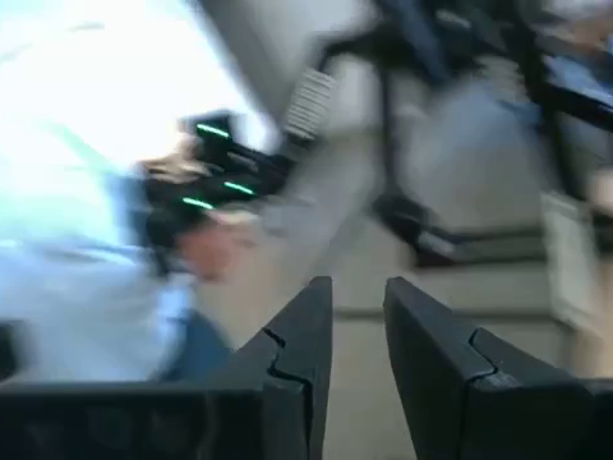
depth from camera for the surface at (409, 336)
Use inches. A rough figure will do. 3 in, roughly.
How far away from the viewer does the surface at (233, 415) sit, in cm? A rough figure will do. Approximately 4 cm.
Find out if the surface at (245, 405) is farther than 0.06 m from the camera no
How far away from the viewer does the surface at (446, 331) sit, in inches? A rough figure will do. Its depth is about 3 in.
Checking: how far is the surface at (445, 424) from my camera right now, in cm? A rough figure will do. 7 cm.
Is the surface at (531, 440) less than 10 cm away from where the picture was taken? yes
